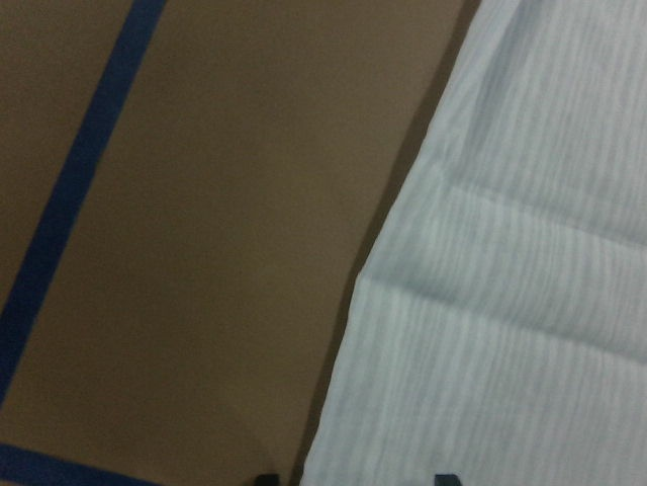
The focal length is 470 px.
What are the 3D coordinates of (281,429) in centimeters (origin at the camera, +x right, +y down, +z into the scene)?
(-1.3, 5.8, 14.9)

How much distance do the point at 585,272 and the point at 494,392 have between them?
0.055m

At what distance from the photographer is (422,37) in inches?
6.82

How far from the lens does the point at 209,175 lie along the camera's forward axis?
155 millimetres

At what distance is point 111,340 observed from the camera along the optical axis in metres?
0.144

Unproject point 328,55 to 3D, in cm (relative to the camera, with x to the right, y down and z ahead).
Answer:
(0.1, -6.7, 16.7)

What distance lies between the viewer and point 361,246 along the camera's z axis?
16.0cm

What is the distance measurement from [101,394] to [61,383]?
0.012 metres

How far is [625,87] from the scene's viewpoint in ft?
0.600

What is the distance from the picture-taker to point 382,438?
15.2 cm

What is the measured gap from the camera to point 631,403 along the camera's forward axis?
0.166 meters

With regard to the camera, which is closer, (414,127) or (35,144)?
(35,144)

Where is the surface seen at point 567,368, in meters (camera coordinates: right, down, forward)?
(0.085, 0.043, 0.164)

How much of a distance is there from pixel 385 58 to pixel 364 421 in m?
0.126

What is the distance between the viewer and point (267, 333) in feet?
0.498

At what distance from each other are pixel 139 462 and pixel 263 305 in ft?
0.195

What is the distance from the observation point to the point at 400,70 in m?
0.170

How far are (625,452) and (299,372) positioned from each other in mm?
118

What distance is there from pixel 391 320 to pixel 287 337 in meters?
0.035
